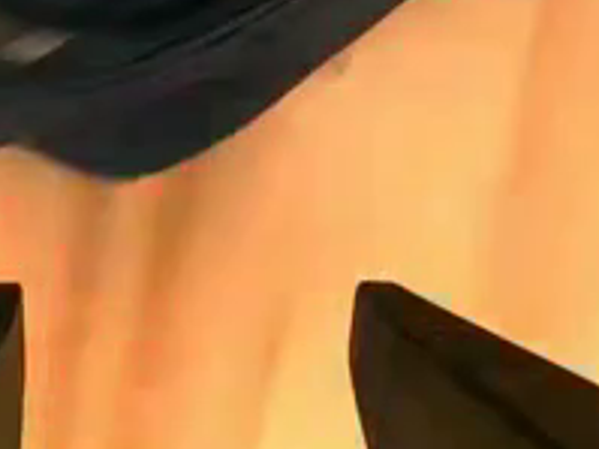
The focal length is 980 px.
The camera is separated from the spot at pixel (176, 293) by 10 inches.
From the viewpoint of this photo, the spot at pixel (161, 354) is 10 inches away.
The range from the camera to the spot at pixel (528, 332) is 10 inches.
Measured from the camera, the spot at pixel (248, 158) is 10 inches away.
The camera's distance to the spot at pixel (335, 438) comes out to 10 inches.
